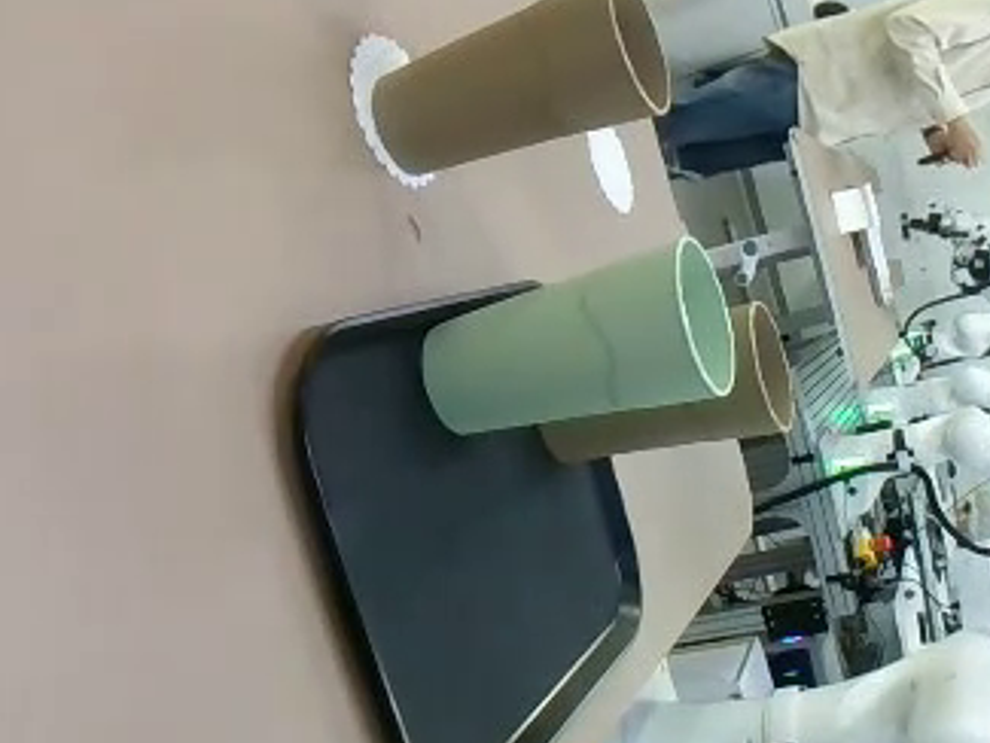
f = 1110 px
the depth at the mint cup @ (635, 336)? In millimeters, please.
Its depth is about 548 millimeters.
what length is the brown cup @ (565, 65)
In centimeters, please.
Maybe 17 centimeters.
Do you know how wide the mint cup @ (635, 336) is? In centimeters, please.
I'd put it at 7 centimeters.
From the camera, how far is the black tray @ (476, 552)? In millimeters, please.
About 621 millimeters.
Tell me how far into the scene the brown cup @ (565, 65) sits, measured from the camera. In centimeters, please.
It's 56 centimeters away.
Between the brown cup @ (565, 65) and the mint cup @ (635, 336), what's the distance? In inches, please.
Looks like 6 inches.
